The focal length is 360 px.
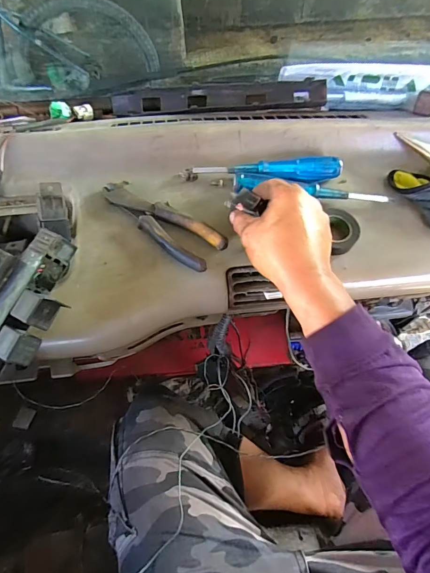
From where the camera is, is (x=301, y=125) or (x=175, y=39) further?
(x=175, y=39)

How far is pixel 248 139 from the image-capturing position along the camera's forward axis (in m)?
0.477

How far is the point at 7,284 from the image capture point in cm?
36.0

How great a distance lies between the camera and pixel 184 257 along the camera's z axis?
407mm

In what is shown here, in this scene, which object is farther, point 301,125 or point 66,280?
point 301,125

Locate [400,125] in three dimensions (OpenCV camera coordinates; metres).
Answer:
(0.235, -0.204, 0.470)

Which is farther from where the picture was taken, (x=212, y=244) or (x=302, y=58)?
(x=302, y=58)

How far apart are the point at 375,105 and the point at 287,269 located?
344 millimetres

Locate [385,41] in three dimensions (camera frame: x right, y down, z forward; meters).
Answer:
(0.770, -1.106, 1.680)

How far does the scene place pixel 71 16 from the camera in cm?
148.9

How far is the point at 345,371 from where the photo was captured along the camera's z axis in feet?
1.049

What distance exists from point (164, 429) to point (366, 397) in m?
0.317

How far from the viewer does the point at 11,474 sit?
735mm

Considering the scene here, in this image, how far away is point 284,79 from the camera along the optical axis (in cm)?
50.3

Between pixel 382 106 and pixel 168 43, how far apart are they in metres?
1.450

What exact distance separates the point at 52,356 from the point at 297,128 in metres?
0.401

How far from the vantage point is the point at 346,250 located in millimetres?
436

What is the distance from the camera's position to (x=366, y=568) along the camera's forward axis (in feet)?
1.327

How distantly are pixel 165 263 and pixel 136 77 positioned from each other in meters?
1.541

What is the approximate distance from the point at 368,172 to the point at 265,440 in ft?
2.136

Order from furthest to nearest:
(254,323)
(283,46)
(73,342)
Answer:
1. (283,46)
2. (254,323)
3. (73,342)

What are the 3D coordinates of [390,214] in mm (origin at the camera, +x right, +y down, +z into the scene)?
(216, -88, 454)

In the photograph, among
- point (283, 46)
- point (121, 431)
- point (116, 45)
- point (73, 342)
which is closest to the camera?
point (73, 342)
